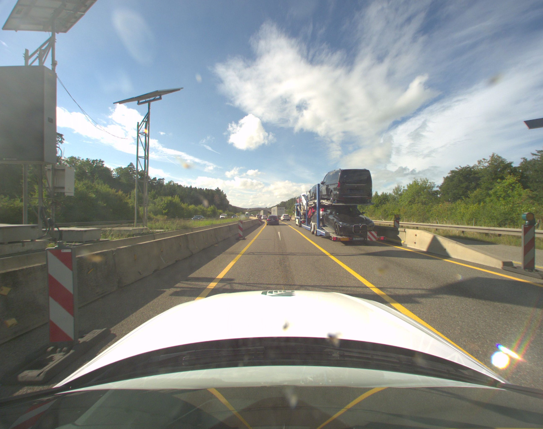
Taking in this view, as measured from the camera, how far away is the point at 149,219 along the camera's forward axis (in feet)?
138

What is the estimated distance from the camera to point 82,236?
5.50 meters

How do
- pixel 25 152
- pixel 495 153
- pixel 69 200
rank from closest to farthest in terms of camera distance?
pixel 25 152, pixel 69 200, pixel 495 153

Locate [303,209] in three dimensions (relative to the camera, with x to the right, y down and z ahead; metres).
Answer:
(3.07, -0.36, 22.07)

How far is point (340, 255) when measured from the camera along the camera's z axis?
733cm

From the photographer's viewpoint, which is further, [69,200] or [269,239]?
[69,200]

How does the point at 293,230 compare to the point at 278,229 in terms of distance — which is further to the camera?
the point at 278,229

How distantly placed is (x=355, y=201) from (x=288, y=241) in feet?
14.2

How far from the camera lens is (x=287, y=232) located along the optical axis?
55.1ft

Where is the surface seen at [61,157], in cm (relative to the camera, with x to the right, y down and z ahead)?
(-500, -128, 475)

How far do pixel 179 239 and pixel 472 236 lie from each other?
48.9 feet

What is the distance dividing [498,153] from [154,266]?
9209 cm

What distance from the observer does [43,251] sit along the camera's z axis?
444cm

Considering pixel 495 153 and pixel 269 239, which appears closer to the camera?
pixel 269 239

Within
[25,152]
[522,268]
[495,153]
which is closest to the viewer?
[25,152]

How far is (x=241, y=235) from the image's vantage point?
42.5 feet

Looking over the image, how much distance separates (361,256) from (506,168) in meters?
91.6

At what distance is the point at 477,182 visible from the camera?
68.2m

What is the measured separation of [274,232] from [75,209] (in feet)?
89.1

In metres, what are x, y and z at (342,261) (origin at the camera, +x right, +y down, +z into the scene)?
(2.11, 1.51, 6.41)

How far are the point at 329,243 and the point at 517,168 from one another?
103 m

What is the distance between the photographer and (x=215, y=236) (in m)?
11.4

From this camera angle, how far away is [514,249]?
8164 mm
